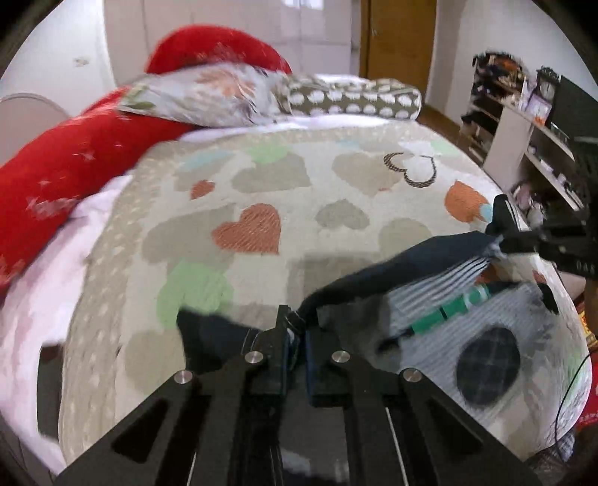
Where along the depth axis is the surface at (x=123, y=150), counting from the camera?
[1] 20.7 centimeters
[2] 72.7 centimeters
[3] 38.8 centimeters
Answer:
[3] 38.8 centimeters
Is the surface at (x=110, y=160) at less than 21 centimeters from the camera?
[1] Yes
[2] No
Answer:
[2] No
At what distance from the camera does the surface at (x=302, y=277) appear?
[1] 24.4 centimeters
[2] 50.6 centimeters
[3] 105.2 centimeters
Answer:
[1] 24.4 centimeters
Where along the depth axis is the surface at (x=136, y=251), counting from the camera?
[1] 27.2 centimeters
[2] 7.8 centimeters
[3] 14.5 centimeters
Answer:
[1] 27.2 centimeters
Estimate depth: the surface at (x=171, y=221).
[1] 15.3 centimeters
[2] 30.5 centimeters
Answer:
[2] 30.5 centimeters
